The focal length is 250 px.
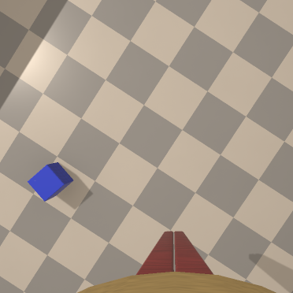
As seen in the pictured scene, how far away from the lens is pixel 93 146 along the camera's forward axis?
0.797 ft

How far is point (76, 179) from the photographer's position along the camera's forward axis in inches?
9.67

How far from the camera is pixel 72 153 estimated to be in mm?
245

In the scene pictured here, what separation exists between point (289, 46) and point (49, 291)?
322mm

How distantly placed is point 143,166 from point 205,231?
0.08 m

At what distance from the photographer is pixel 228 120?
0.758ft

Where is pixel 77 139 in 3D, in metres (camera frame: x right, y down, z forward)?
(-0.065, -0.007, 0.244)

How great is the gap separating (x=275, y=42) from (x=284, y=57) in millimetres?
17

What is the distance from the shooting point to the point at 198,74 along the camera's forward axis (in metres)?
0.23

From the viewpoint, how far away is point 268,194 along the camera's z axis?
23.0 centimetres

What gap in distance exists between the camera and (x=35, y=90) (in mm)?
246

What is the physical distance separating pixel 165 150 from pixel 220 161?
0.05m

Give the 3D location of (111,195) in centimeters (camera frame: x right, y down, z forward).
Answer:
(-3.3, 4.7, 24.3)

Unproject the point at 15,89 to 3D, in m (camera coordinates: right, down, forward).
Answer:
(-0.123, -0.054, 0.248)

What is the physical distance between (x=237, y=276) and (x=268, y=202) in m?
0.08

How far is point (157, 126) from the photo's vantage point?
237mm

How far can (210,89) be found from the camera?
232 mm
